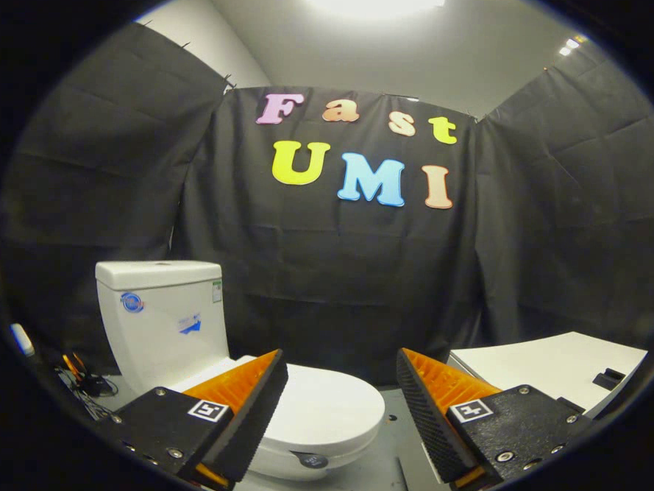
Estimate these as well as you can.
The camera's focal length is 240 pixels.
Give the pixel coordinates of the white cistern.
x=160, y=319
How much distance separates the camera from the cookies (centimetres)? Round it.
No cookies visible
